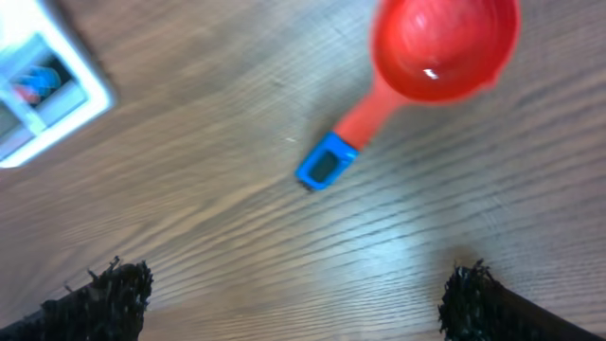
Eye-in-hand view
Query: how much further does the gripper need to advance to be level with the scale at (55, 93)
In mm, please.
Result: 160
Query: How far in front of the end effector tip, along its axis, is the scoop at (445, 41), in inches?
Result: 4.4
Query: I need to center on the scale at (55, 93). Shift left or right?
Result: left
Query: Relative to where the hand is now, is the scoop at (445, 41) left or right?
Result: right
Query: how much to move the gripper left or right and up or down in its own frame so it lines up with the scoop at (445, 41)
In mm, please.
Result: 80 right, then 66 up
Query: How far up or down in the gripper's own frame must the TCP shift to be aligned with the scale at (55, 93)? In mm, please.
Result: 28 up
